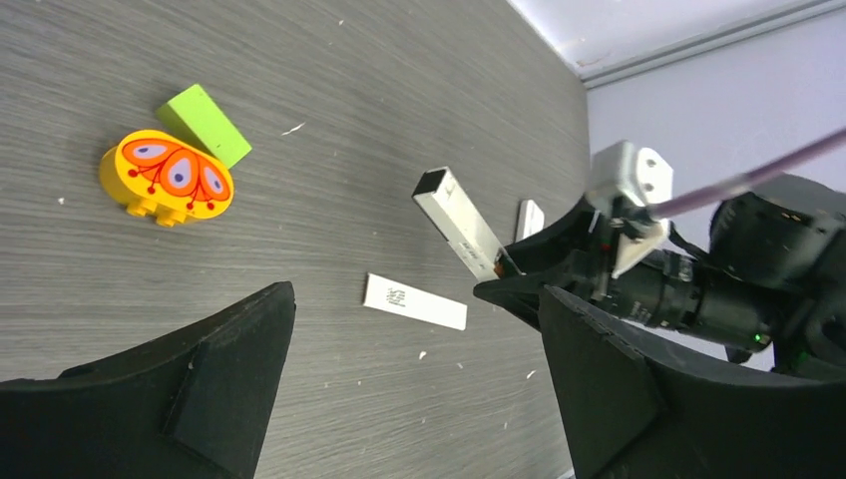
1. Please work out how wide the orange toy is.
4.4 centimetres wide.
